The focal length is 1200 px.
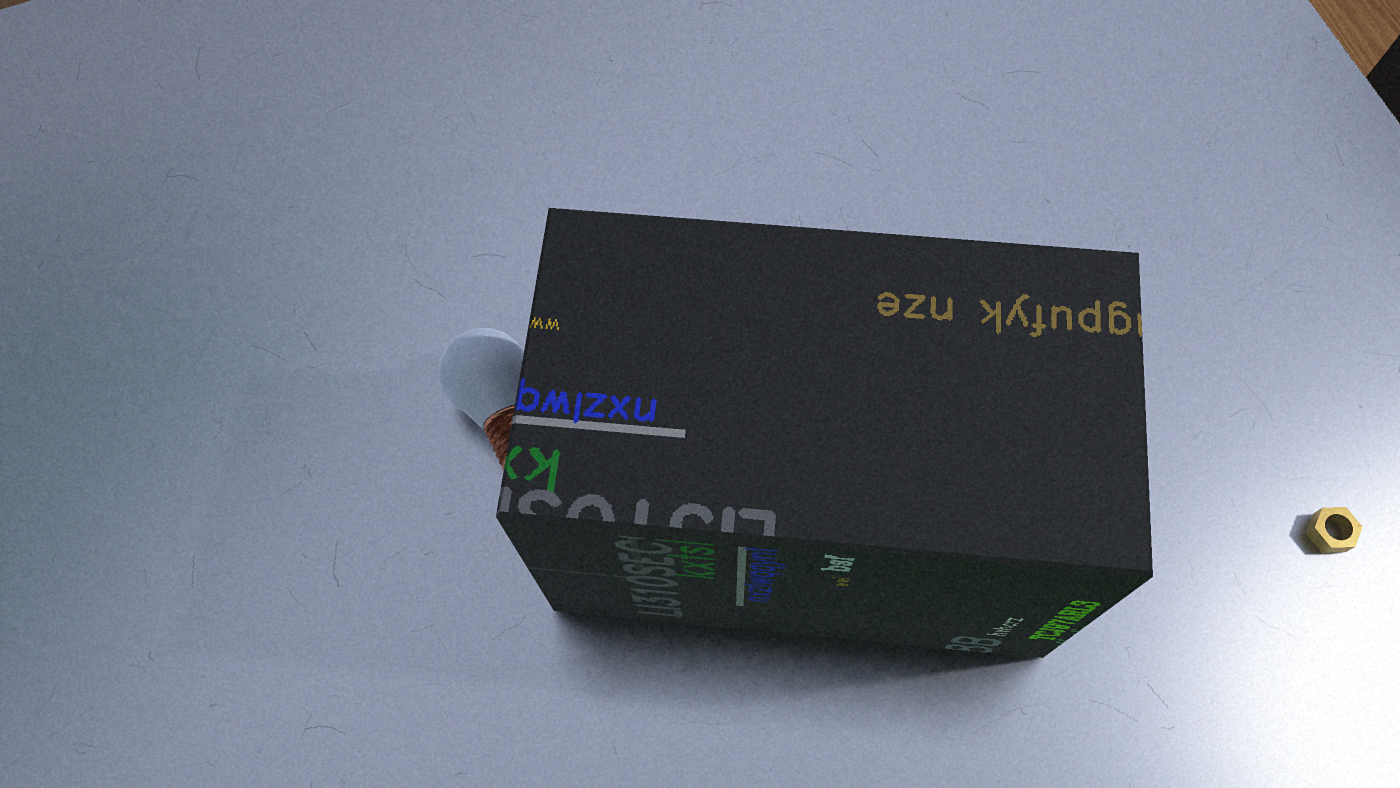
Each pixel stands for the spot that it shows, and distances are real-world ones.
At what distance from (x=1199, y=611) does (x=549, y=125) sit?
20.8 cm

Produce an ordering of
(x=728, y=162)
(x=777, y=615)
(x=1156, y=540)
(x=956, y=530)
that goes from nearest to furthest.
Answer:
(x=956, y=530) → (x=777, y=615) → (x=1156, y=540) → (x=728, y=162)

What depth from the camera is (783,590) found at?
0.24 m

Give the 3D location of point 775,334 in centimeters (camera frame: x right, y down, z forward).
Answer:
(1.4, -1.1, 22.0)

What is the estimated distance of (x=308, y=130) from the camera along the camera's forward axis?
0.33 m

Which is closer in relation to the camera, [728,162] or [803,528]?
[803,528]

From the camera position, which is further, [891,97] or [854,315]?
[891,97]

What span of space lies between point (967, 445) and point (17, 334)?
246 millimetres

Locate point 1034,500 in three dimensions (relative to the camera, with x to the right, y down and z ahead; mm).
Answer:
(58, 18, 207)

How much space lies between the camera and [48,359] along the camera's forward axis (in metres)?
0.31

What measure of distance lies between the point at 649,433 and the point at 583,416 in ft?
0.04

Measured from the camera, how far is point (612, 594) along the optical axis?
25.7 centimetres

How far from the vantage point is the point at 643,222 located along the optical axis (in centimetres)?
23.0

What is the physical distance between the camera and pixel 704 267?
8.89 inches

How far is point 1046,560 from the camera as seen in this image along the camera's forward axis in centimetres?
20.3

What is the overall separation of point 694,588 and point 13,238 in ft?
0.70

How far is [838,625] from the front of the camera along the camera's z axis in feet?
0.86
